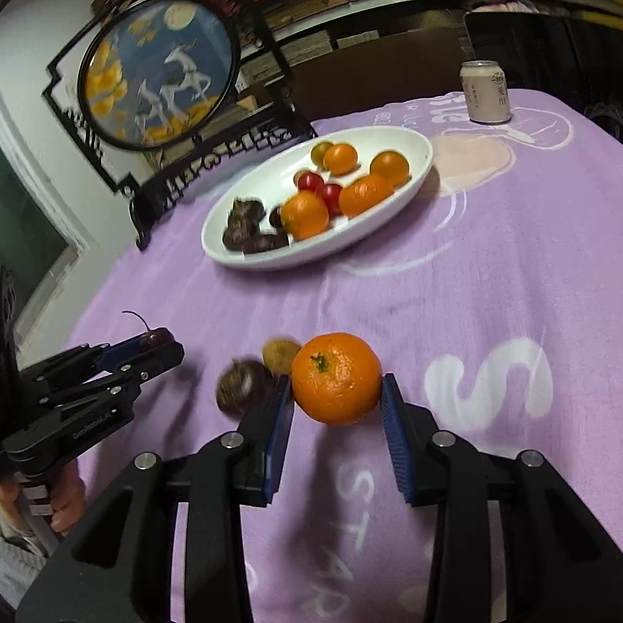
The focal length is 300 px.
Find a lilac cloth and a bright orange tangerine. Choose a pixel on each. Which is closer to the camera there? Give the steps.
Lilac cloth: at (538, 280), depth ≈ 15.5 cm
Bright orange tangerine: at (336, 377), depth ≈ 10.9 cm
Comparison: 10.9 < 15.5
Closer: bright orange tangerine
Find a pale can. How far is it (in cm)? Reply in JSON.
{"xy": [484, 92], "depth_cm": 28.5}
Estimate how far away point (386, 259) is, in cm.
21.9
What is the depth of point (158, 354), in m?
0.174
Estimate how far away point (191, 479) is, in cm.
6.1
